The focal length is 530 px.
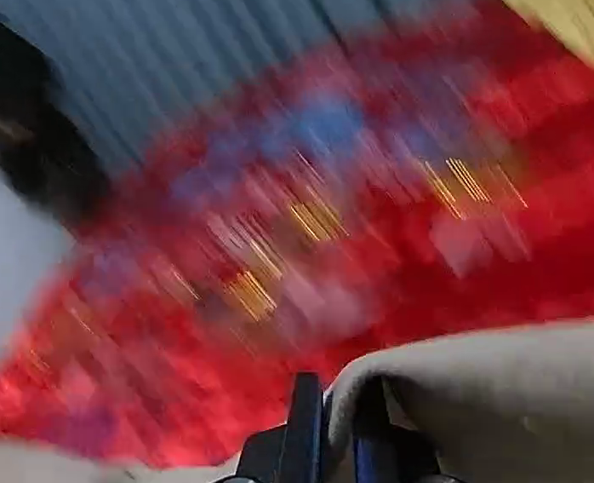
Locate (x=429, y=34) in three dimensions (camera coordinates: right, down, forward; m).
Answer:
(0.320, -0.512, 1.192)

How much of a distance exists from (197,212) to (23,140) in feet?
5.81

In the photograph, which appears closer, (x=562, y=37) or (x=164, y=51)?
(x=562, y=37)

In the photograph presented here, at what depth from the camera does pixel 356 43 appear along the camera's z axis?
4.859ft

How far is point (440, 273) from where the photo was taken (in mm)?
488

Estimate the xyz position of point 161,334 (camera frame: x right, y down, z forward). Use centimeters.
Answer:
(-17.9, 12.1, 66.4)

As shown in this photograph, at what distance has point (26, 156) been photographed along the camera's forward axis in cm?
235.0

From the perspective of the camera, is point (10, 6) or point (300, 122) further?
point (10, 6)

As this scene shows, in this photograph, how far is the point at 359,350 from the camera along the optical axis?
46.1 cm

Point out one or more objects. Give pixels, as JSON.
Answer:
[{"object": "pants", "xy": [581, 409]}]

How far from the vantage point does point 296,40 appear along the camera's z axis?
2.27m

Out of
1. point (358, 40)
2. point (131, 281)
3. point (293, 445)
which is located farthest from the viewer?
point (358, 40)

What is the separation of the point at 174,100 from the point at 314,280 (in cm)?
218.0

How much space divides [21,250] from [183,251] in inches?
77.87

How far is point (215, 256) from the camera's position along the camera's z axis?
30.27 inches

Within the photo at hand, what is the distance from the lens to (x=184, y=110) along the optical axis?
2555 mm

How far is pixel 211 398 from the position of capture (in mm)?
513

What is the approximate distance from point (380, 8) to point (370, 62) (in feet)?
3.54
